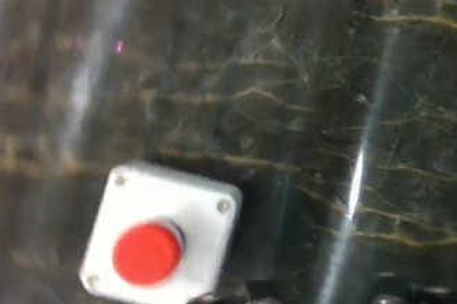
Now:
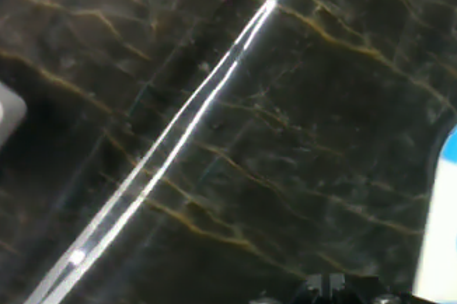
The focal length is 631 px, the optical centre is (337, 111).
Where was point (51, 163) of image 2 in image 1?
[267, 235]
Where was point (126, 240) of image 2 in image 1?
[358, 276]
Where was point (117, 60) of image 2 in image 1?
[287, 123]
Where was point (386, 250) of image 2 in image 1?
out of view
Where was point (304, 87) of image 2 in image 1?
[456, 78]
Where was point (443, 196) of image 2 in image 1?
out of view
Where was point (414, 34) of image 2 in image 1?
out of view
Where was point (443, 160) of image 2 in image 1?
out of view
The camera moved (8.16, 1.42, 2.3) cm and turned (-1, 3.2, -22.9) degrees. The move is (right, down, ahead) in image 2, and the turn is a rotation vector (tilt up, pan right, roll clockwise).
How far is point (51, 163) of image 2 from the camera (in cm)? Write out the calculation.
Match in image 1: (267, 235)
Lens distortion: small
Without the rotation = (267, 235) rotated by (1, -3.2, 22.9) degrees = (191, 181)
Parallax in x = 191 - 51 = 140 px
Pixels from centre = 191 - 337 = -146 px
Depth = (focal length × move right - pixels from centre × move ahead) / parallax = (631 × 8.16 - (-146) × 2.3) / 140 = (5148.96 - (-335.8)) / 140 = 5484.76 / 140 = 39.2 cm
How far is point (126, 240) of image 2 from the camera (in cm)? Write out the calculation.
Match in image 1: (358, 276)
Lens distortion: small
Without the rotation = (358, 276) rotated by (1, -3.2, 22.9) degrees = (260, 253)
Parallax in x = 260 - 126 = 134 px
Pixels from centre = 260 - 337 = -77 px
Depth = (focal length × move right - pixels from centre × move ahead) / parallax = (631 × 8.16 - (-77) × 2.3) / 134 = (5148.96 - (-177.1)) / 134 = 5326.06 / 134 = 39.7 cm
